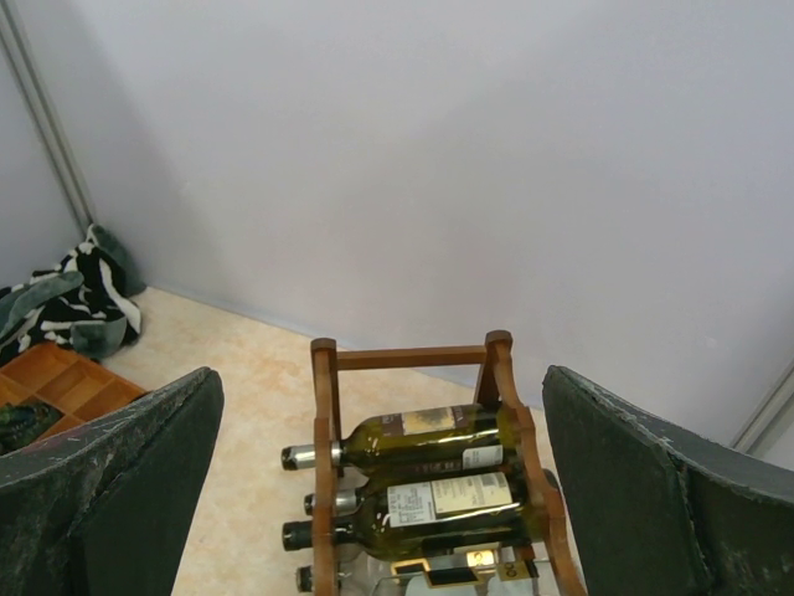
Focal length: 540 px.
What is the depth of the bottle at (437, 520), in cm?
51.8
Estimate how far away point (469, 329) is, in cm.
87.1
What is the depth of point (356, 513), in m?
0.565
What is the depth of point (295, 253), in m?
0.908
